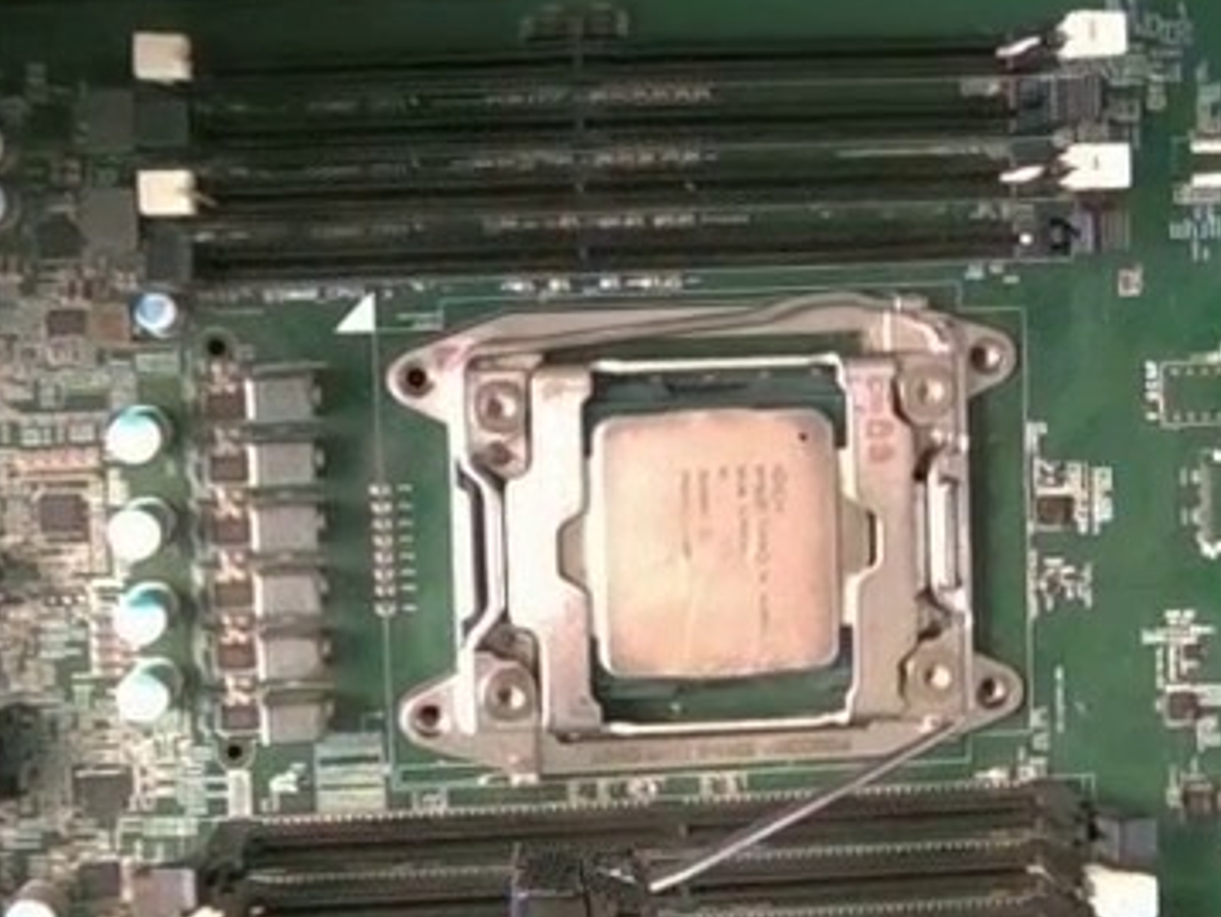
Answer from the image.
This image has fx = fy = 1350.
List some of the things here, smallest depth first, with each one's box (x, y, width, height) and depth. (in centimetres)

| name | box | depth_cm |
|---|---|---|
| metal CPU socket | [587, 409, 255, 273] | 21.6 |
| black RAM slot | [184, 208, 911, 78] | 21.7 |
| black RAM slot | [198, 37, 859, 72] | 21.7 |
| black RAM slot | [188, 85, 869, 68] | 21.7 |
| black RAM slot | [174, 106, 883, 75] | 21.9 |
| black RAM slot | [205, 781, 883, 88] | 22.3 |

